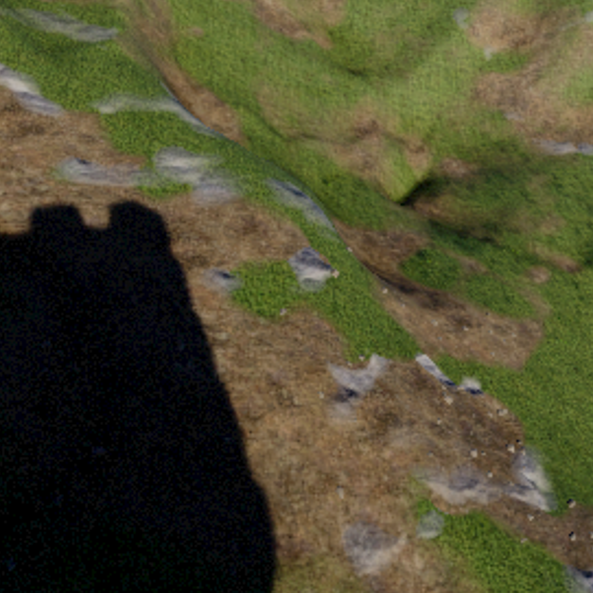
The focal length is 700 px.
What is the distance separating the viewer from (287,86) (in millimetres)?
40170

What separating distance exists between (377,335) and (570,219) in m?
18.0

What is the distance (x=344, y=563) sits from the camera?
19883 mm

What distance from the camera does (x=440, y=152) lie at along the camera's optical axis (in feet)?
141

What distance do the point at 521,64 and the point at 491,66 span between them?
2244mm

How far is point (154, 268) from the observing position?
79.9 ft

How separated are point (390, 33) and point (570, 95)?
43.5ft

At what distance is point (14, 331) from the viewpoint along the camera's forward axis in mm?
19753

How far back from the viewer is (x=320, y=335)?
80.6 feet

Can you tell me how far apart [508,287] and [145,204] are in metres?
17.6

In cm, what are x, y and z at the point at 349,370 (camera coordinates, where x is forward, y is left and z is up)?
(2401, -186, -222)

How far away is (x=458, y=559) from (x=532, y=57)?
3640cm

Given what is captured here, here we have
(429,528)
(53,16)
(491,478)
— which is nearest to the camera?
(429,528)

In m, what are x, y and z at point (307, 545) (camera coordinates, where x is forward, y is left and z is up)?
(19.88, -0.47, -6.09)

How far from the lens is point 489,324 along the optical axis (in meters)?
30.9

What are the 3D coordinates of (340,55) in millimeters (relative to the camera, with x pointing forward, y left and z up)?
(44836, -2930, 16181)

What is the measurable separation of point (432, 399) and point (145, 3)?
25357mm

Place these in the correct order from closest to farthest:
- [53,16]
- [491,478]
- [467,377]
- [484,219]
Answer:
[491,478]
[467,377]
[53,16]
[484,219]

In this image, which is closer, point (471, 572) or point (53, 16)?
point (471, 572)

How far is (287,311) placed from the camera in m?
24.8

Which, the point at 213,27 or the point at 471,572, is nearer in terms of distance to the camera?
the point at 471,572

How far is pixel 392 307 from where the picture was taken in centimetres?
2825

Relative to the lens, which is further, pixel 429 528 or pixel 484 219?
pixel 484 219
